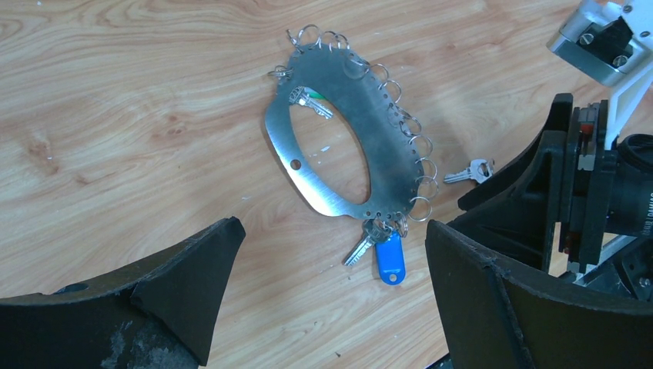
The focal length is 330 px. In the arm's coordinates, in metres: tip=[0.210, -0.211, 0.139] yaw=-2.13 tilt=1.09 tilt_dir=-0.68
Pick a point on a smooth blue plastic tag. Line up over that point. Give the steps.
Smooth blue plastic tag: pixel (390, 260)
Where the gripper would land: (292, 237)
Gap right in the picture ≈ 0.082 m
Gap up in the picture ≈ -0.017 m
Picture right, in the arm's axes = (cos(yaw), sin(yaw)) = (cos(-2.13), sin(-2.13)) = (-0.531, -0.848)
Picture up, in the arm's axes = (-sin(yaw), cos(yaw)) = (0.848, -0.531)
Move = gap right × picture right + gap up × picture up = 0.082 × (-0.531, -0.848) + (-0.017) × (0.848, -0.531) = (-0.058, -0.061) m
New position = tip + move = (0.210, -0.211) + (-0.058, -0.061) = (0.152, -0.272) m
Distance to move = √((-0.058)² + (-0.061)²) = 0.084 m
Lined up already (within 0.02 m)? 0.084 ≥ 0.02, so no
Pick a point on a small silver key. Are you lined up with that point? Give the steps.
Small silver key: pixel (358, 250)
Where the gripper would land: (292, 237)
Gap right in the picture ≈ 0.055 m
Gap up in the picture ≈ -0.009 m
Picture right, in the arm's axes = (cos(yaw), sin(yaw)) = (cos(-2.13), sin(-2.13)) = (-0.531, -0.848)
Picture up, in the arm's axes = (-sin(yaw), cos(yaw)) = (0.848, -0.531)
Move = gap right × picture right + gap up × picture up = 0.055 × (-0.531, -0.848) + (-0.009) × (0.848, -0.531) = (-0.037, -0.042) m
New position = tip + move = (0.210, -0.211) + (-0.037, -0.042) = (0.173, -0.253) m
Distance to move = √((-0.037)² + (-0.042)²) = 0.056 m
Lined up (within 0.02 m)? 0.056 ≥ 0.02, so no
